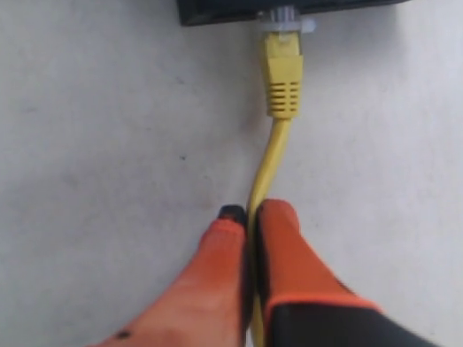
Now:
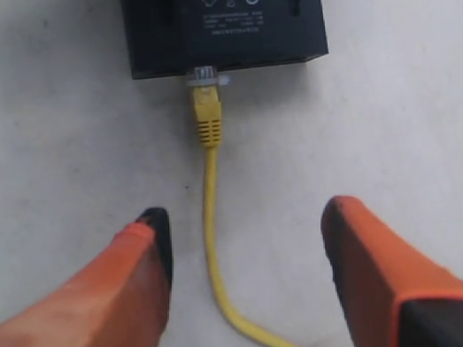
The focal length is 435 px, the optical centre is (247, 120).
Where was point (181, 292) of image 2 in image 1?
hidden
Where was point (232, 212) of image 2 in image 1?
hidden
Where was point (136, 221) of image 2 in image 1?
on the gripper
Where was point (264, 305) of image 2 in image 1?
hidden
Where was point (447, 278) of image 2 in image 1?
on the gripper
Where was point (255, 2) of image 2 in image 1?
out of view
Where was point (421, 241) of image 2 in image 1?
out of view
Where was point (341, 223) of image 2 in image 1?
on the gripper
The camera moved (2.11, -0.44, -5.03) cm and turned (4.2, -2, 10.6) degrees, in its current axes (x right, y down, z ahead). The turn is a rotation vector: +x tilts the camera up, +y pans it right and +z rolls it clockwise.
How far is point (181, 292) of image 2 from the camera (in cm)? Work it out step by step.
Same point in image 1: hidden, so can't triangulate
Estimated depth ≈ 18.3 cm
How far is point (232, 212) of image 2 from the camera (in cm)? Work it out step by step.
Same point in image 1: hidden, so can't triangulate
Estimated depth ≈ 19.2 cm
